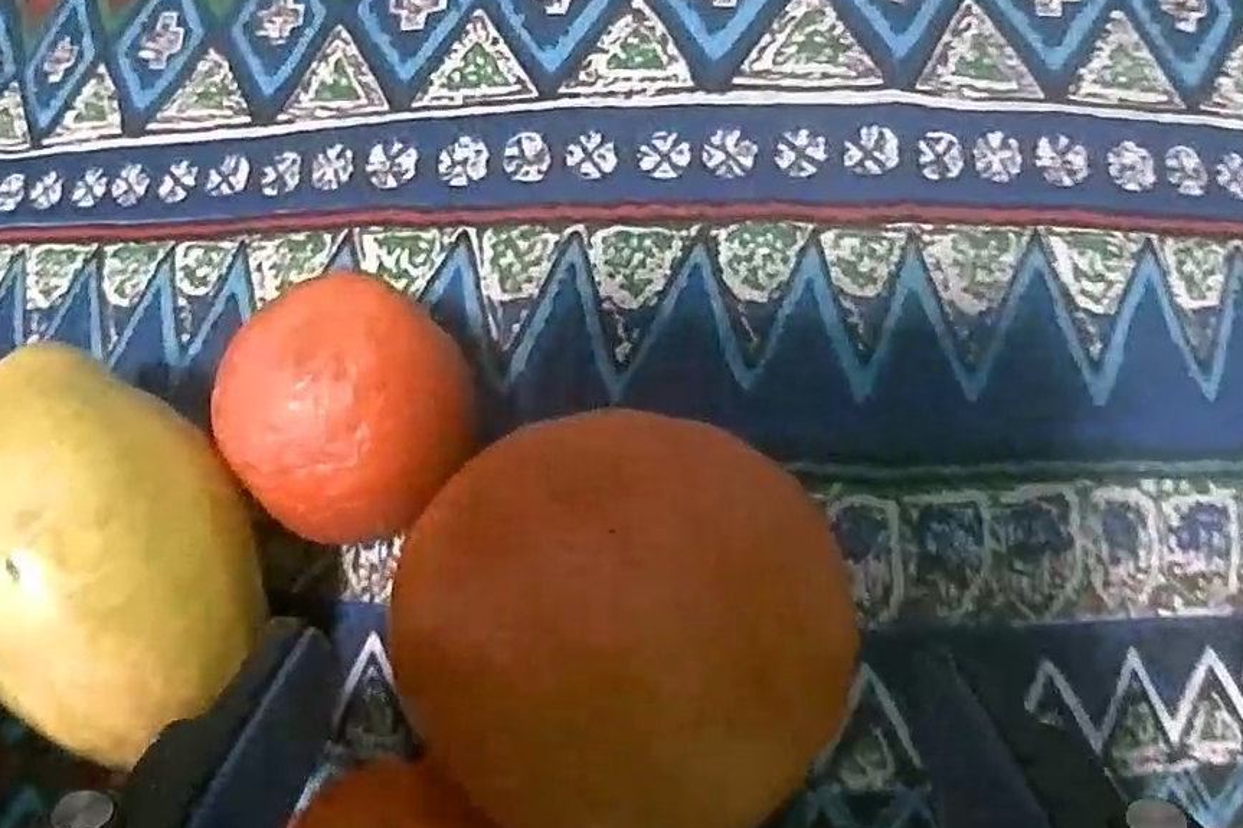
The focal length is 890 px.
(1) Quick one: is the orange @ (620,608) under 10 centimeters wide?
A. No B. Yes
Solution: B
